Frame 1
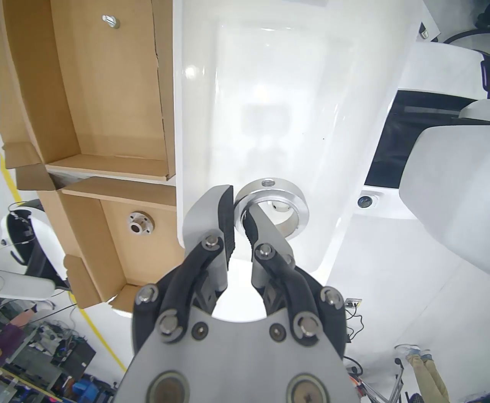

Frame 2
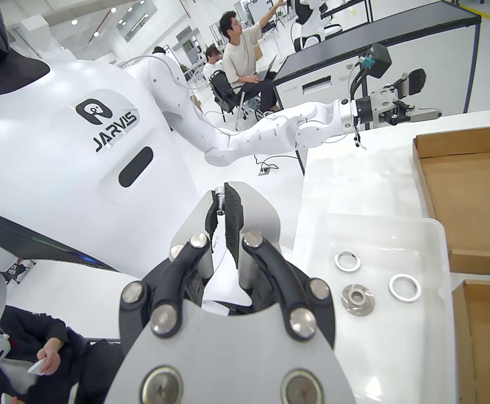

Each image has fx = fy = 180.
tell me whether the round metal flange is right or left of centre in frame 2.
Right
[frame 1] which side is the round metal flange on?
Left
